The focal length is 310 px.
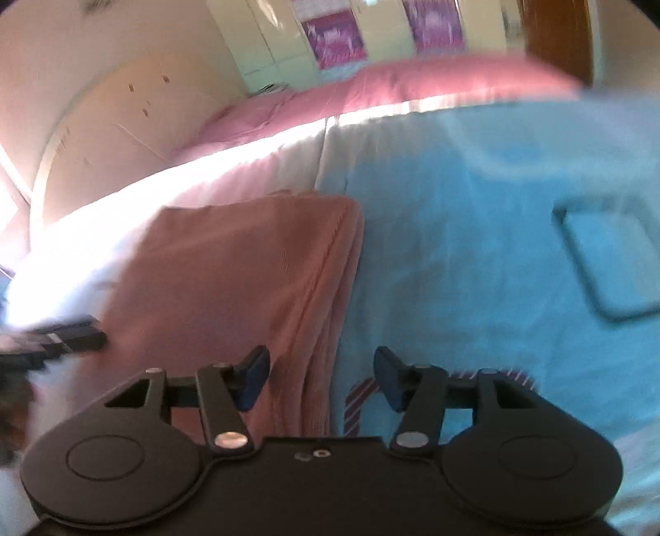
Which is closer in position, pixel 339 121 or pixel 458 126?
pixel 458 126

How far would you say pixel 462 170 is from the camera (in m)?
0.229

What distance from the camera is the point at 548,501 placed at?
33 millimetres

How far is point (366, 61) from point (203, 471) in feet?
8.420

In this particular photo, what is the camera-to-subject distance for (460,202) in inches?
8.22

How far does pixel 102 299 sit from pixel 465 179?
0.414 m

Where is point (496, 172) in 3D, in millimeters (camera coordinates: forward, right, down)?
(215, 134, -94)

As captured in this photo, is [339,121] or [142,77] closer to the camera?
[339,121]

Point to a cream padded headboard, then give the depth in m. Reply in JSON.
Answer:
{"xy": [103, 124], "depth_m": 0.862}

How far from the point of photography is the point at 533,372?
0.124m

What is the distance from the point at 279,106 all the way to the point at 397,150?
5.053 ft

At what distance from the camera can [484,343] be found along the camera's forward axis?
144 millimetres

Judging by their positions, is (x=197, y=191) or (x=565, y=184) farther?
(x=197, y=191)

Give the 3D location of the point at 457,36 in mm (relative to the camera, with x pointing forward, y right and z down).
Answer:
(1624, 943, -1924)

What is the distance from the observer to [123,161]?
3.284 ft

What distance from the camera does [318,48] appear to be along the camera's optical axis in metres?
1.822

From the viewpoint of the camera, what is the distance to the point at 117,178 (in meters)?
0.977

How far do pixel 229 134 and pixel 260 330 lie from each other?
58.57 inches
